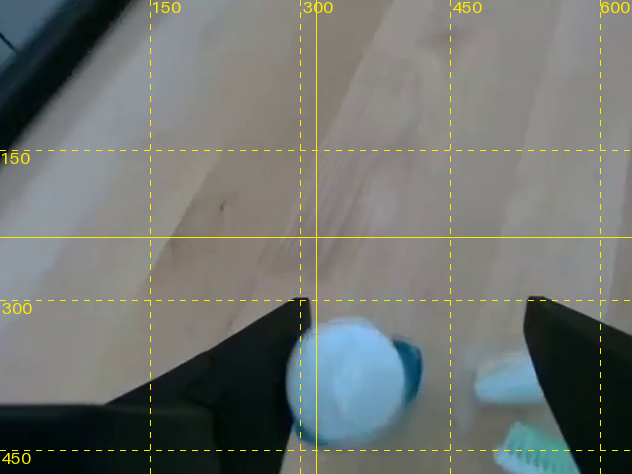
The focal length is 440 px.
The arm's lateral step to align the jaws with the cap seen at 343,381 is 1.6 centimetres left.
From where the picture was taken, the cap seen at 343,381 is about 7.9 centimetres away.
